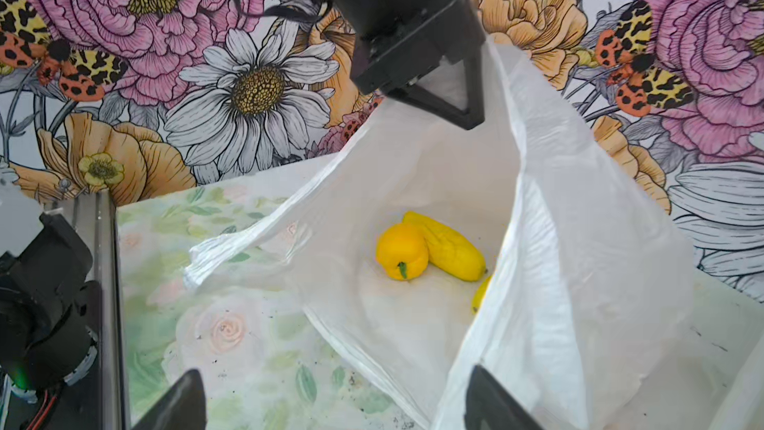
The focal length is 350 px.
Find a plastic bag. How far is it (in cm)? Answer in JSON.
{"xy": [571, 331], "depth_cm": 17.9}
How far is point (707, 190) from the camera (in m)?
0.485
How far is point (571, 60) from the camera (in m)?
0.603
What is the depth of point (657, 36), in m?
0.498
